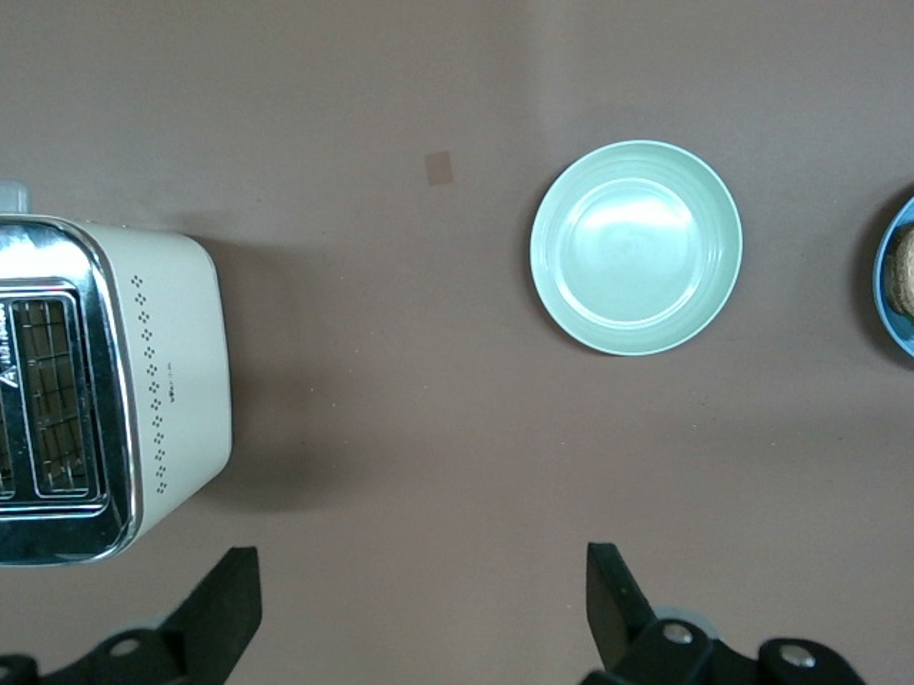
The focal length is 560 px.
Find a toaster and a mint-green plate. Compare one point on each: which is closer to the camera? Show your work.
Toaster: at (116, 406), depth ~ 37.9 cm
Mint-green plate: at (636, 243), depth ~ 53.1 cm
Comparison: 37.9 < 53.1
Answer: toaster
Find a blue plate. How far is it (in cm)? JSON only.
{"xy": [890, 320], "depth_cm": 52.6}
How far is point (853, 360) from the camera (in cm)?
54.9
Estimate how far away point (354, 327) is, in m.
0.550
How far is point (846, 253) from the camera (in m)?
0.535
